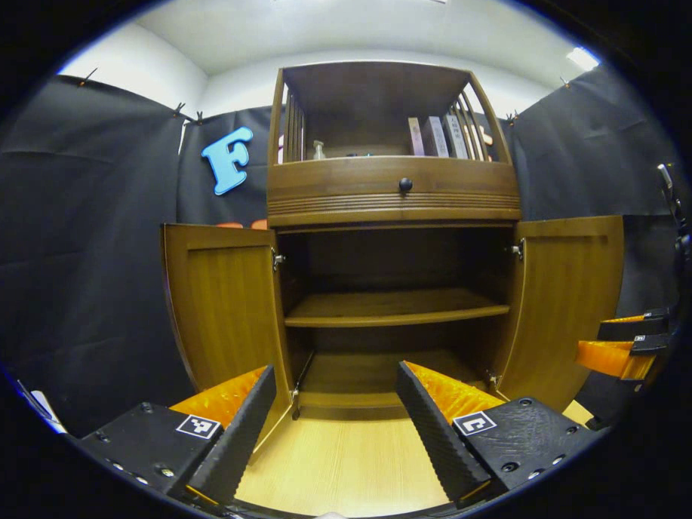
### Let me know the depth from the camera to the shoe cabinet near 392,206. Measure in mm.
Seen from the camera, the shoe cabinet near 392,206 lies at a depth of 429 mm.

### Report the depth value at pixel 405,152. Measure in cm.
The camera sees pixel 405,152 at a depth of 75.7 cm.

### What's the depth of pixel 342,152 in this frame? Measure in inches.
The z-distance from the camera to pixel 342,152 is 30.2 in.

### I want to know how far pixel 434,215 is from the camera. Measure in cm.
The estimated depth of pixel 434,215 from the camera is 42.2 cm.

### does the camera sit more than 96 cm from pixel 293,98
No

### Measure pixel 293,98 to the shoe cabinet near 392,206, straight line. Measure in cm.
The distance from pixel 293,98 to the shoe cabinet near 392,206 is 51.4 cm.

